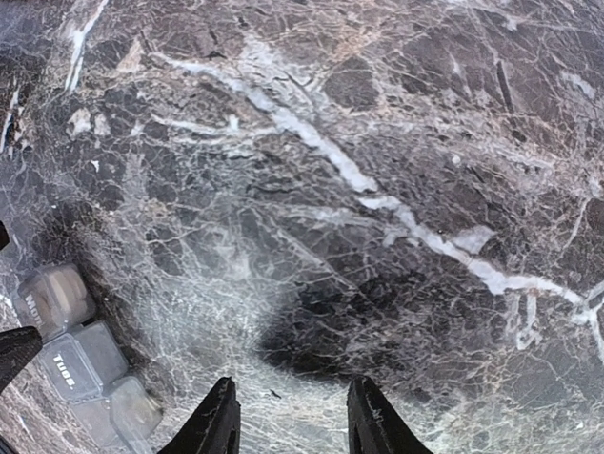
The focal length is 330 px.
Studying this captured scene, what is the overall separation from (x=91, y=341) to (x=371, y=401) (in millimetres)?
107

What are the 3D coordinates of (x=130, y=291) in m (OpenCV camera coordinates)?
(-0.069, 0.026, 0.117)

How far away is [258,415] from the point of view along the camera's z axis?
11.4 centimetres

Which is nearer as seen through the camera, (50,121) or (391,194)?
(391,194)

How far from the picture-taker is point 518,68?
0.263 feet

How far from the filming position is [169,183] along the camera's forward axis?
0.11 metres

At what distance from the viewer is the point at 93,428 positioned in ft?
0.35

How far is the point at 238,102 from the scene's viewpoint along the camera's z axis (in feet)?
0.32

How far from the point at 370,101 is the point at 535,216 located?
6.4cm

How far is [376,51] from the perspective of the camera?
3.48 inches

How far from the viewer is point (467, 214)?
90mm

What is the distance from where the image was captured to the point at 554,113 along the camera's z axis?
0.261 feet

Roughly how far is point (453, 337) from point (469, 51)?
0.09m

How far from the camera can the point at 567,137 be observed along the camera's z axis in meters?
0.08

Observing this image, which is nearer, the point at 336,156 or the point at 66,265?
the point at 336,156

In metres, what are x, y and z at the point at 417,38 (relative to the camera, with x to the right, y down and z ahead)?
(0.036, -0.058, 0.085)

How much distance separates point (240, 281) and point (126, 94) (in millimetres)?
83

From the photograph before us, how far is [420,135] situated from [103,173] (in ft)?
0.38

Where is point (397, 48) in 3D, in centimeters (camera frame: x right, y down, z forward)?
(3.0, -5.5, 8.7)

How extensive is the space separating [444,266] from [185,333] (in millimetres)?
95

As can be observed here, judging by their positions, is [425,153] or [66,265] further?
[66,265]
